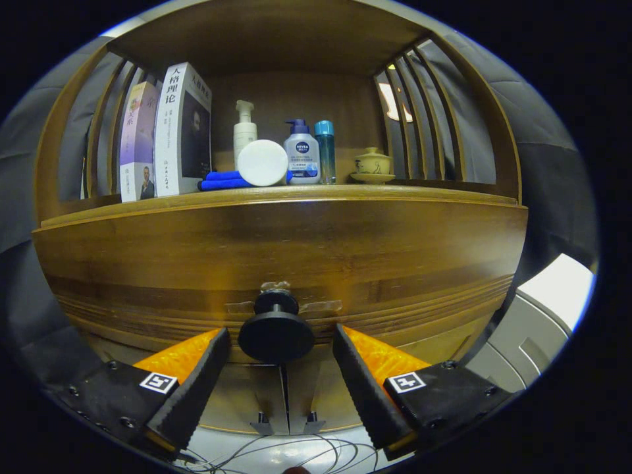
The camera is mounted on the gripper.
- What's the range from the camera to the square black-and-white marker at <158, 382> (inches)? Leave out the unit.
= 1.9
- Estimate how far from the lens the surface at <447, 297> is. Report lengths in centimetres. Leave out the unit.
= 15.4
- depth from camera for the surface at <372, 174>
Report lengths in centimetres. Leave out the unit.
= 37.3
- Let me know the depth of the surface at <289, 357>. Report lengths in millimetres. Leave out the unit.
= 105
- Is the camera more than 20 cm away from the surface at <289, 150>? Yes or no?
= Yes
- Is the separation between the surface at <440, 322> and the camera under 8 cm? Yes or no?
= No
